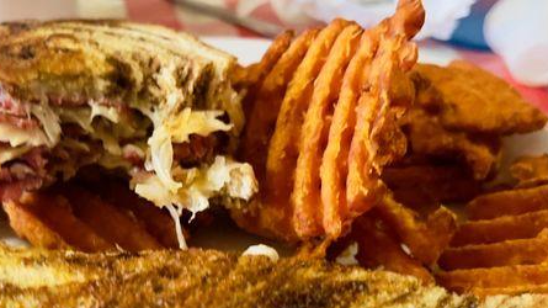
### Which object lies further away from the lens, the spot at pixel (360, 182) or the spot at pixel (473, 123)?
the spot at pixel (473, 123)

### How far apart are the crispy fried potato at (319, 134) and the waffle cut sweet potato fry at (90, 219) in real space, point to point, in metres?
0.060 m

### depth from camera for the waffle cut sweet potato fry at (90, 219)
I need it in metres.
0.322 m

### Give me the range from the camera to the crispy fried potato at (319, 134). I need it in metres.
0.312 m

### What's the z-distance of the spot at pixel (398, 244) from the camera, in metres?
0.312 m

